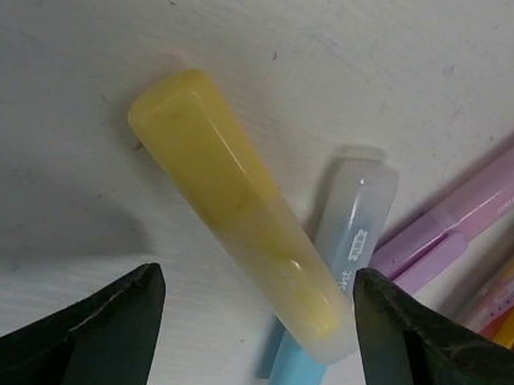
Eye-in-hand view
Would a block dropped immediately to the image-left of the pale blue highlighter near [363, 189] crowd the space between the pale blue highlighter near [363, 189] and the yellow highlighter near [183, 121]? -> yes
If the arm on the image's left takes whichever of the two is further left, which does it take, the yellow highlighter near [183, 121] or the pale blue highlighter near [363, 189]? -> the yellow highlighter
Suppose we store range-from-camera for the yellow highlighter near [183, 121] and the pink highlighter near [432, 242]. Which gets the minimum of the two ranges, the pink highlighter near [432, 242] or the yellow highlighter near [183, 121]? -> the yellow highlighter
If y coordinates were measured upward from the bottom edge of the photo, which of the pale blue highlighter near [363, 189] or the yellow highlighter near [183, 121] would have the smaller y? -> the pale blue highlighter
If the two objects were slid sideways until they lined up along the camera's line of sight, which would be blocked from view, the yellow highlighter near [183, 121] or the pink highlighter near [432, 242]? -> the pink highlighter
